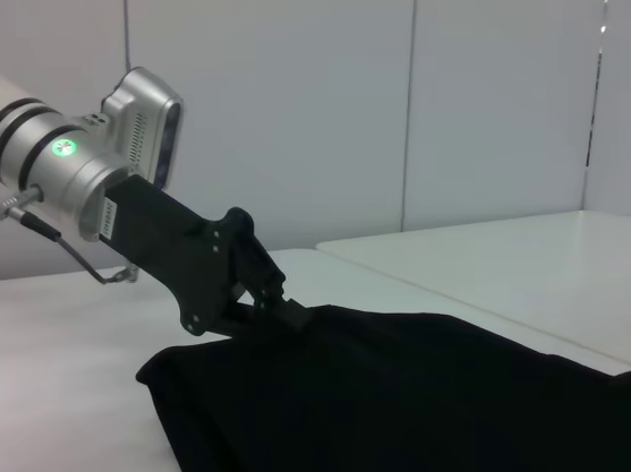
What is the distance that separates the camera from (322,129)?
3.121 feet

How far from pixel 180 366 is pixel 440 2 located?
73.3cm

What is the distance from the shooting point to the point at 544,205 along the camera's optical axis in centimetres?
120.3

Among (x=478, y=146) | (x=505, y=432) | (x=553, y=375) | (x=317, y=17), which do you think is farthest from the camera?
(x=478, y=146)

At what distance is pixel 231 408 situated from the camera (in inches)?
16.73

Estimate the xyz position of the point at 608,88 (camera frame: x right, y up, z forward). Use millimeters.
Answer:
(509, 256, 1185)

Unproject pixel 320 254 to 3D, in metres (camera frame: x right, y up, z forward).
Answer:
(0.006, -0.024, 0.889)

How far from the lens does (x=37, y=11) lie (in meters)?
0.754

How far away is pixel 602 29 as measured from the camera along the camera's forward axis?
1.179 metres

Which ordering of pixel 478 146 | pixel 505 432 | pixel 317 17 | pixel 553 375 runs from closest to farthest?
1. pixel 505 432
2. pixel 553 375
3. pixel 317 17
4. pixel 478 146

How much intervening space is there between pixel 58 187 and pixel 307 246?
0.546 m

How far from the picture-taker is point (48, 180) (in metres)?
0.461

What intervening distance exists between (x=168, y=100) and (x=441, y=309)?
31.6 cm

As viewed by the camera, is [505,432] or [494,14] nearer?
[505,432]

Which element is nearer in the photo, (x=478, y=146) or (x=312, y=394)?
(x=312, y=394)

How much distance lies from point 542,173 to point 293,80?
0.509 m

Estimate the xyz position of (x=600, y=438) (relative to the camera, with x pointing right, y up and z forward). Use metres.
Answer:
(0.165, -0.117, 0.395)

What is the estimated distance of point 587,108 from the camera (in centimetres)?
120.3

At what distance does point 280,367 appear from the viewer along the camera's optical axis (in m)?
0.482

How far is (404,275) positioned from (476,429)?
0.382 meters

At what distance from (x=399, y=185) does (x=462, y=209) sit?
0.139m

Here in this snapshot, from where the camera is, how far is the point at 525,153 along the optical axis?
1.152 metres

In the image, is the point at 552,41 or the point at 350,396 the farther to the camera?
the point at 552,41
